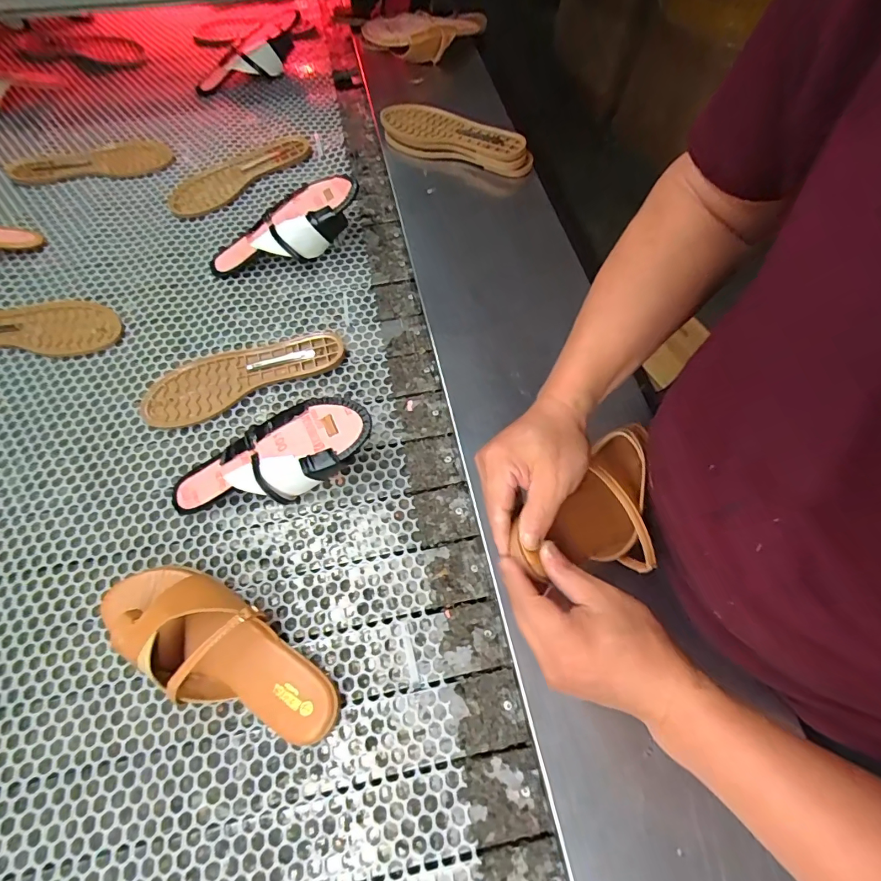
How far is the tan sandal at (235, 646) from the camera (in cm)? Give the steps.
Endpoints: (125, 577), (314, 743)
Physical size ~ 23.8 cm
Size in pixels = sqrt((314 - 125)**2 + (743 - 577)**2) = 252 px
Focal length ~ 440 px
Depth = focal length * physical size / size in pixels = 440 * 23.8 / 252 = 41.6 cm
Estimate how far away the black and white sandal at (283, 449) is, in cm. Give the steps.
Endpoints: (182, 513), (352, 400)
Physical size ~ 23.5 cm
Size in pixels = sqrt((352 - 182)**2 + (513 - 400)**2) = 204 px
Depth = focal length * physical size / size in pixels = 440 * 23.5 / 204 = 50.7 cm
